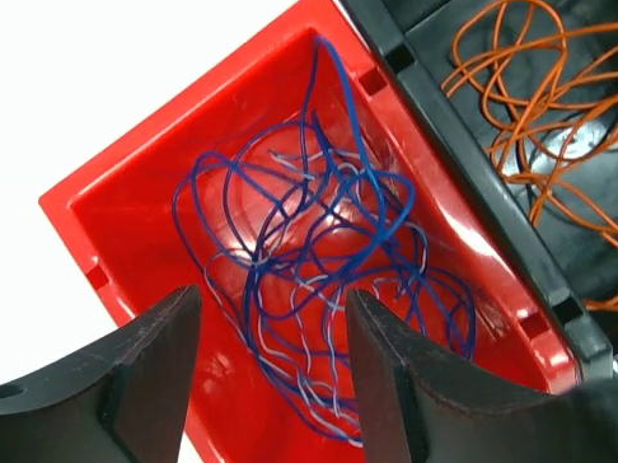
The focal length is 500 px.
Please tell me whether the surface at (99, 127) or the surface at (172, 389) is farther from the camera.
=> the surface at (99, 127)
The surface at (546, 360) — depth?
=> ~15.1 centimeters
Determine the distance from the surface at (567, 85) to the surface at (546, 360).
=> ~11.7 centimeters
